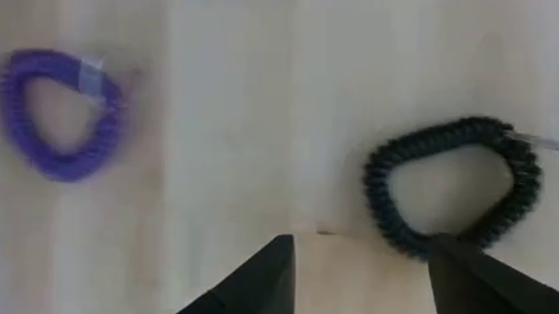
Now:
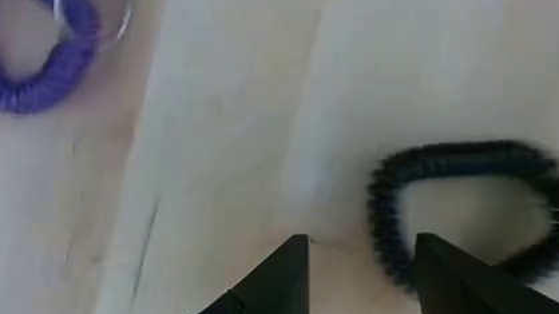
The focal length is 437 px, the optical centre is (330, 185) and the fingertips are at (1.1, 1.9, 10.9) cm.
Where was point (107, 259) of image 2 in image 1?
[161, 281]
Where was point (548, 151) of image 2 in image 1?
[502, 119]
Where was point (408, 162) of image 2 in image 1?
[389, 153]
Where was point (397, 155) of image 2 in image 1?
[381, 148]
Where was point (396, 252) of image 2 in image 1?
[394, 225]
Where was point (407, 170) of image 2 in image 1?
[390, 159]
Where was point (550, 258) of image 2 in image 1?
[521, 204]
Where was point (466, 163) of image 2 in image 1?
[437, 143]
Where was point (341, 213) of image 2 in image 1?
[343, 204]
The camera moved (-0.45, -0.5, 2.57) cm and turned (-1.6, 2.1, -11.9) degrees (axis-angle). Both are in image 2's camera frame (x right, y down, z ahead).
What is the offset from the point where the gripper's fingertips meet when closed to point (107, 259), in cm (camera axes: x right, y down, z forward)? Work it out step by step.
In image 1: (161, 281)
Lens distortion: small
Without the rotation = (161, 281) rotated by (1.6, -2.1, 11.9) degrees = (128, 231)
Disparity in y = 231 - 259 = -28 px
Pixels from centre = 231 - 185 = 46 px
Depth = (focal length * move down - pixels from centre * move ahead) / disparity = (437 * (-0.5) - 46 * 2.57) / (-28) = (-218.5 - 118.22) / (-28) = -336.72 / (-28) = 12.0 cm
Right of the camera = (x - centre x) * depth / focal length = (107 - 330) * 12.0 / 437 = -6.1 cm
Down from the camera = (y - centre y) * depth / focal length = (259 - 185) * 12.0 / 437 = 2.0 cm
From the fingertips = (right, down, depth) - fingertips = (-6.1, 2.0, 12.0) - (1.1, 1.9, 10.9) = (-7.2, 0.1, 1.1) cm
Is that point where the fingertips would close? no
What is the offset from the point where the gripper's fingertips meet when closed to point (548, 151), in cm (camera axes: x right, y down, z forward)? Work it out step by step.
In image 1: (502, 119)
Lens distortion: small
Without the rotation = (502, 119) rotated by (1.6, -2.1, 11.9) degrees = (495, 143)
Disparity in x = 495 - 548 = -53 px
Pixels from centre = 495 - 330 = 165 px
Depth = (focal length * move right - pixels from centre * move ahead) / disparity = (437 * (-0.45) - 165 * 2.57) / (-53) = (-196.65 - 424.05) / (-53) = -620.7 / (-53) = 11.7 cm
Right of the camera = (x - centre x) * depth / focal length = (548 - 330) * 11.7 / 437 = 5.8 cm
Down from the camera = (y - centre y) * depth / focal length = (151 - 185) * 11.7 / 437 = -0.9 cm
From the fingertips = (right, down, depth) - fingertips = (5.8, -0.9, 11.7) - (1.1, 1.9, 10.9) = (4.7, -2.8, 0.8) cm
Is that point where the fingertips would close? no
